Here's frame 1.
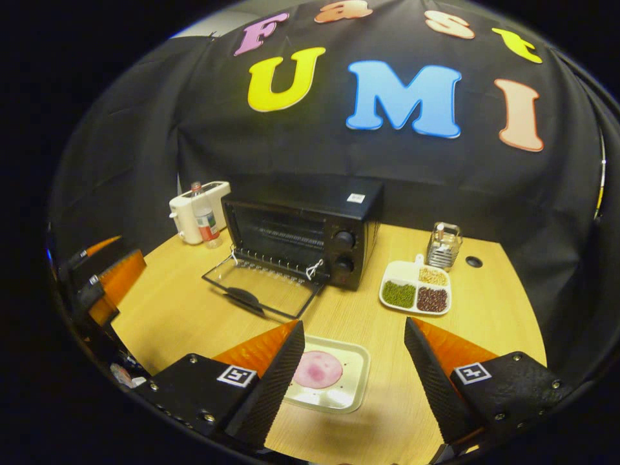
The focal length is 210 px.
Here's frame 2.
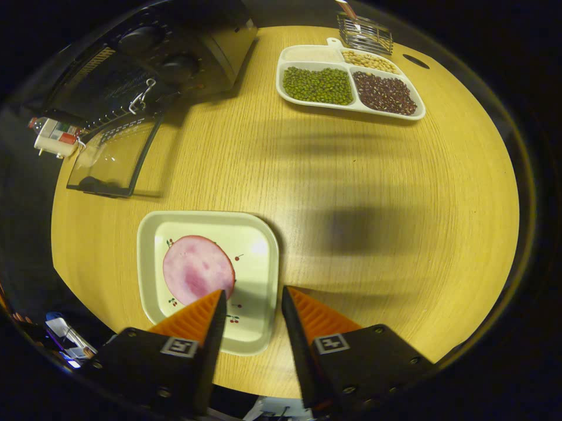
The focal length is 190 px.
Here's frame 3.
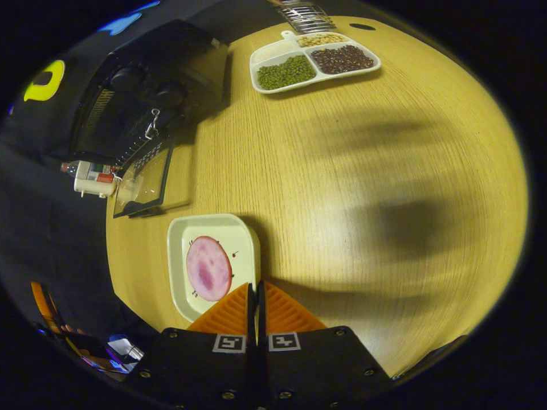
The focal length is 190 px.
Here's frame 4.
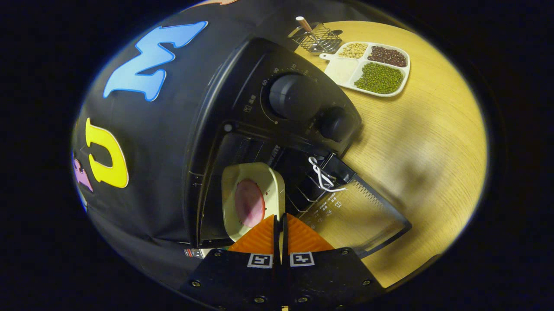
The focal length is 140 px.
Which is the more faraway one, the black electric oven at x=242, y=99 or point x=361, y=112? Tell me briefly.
Point x=361, y=112, I'd say.
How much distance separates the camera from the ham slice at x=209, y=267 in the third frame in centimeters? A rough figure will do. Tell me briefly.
Estimated at 17 cm.
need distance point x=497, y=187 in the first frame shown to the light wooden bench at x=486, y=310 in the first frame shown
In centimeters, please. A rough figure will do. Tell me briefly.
About 47 cm, straight-line.
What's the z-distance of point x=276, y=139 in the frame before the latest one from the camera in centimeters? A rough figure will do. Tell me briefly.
It's 17 cm away.
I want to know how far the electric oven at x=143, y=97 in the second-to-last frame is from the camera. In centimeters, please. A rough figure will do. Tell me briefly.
Its depth is about 14 cm.
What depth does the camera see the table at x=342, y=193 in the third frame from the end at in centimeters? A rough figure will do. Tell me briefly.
16 cm from the camera.
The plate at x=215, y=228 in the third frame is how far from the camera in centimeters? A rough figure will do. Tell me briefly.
18 cm, roughly.
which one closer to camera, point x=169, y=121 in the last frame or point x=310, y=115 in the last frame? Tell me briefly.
I'd say point x=310, y=115 in the last frame.
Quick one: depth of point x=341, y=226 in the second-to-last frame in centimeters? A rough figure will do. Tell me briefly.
13 cm or so.
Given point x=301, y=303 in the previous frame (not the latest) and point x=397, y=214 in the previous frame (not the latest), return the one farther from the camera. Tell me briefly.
Point x=301, y=303 in the previous frame (not the latest) sits farther back.
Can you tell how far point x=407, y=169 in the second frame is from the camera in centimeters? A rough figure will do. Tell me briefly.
Estimated at 15 cm.
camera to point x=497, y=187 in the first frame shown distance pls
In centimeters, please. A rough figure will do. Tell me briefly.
It's about 46 cm away.
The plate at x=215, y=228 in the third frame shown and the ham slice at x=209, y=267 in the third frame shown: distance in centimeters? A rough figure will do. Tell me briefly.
Roughly 5 cm.
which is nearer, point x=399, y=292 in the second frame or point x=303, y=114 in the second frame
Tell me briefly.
I'd say point x=399, y=292 in the second frame.
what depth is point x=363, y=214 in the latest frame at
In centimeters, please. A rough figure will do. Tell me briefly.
Estimated at 14 cm.
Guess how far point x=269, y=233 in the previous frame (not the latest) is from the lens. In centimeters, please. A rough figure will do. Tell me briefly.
16 cm, roughly.
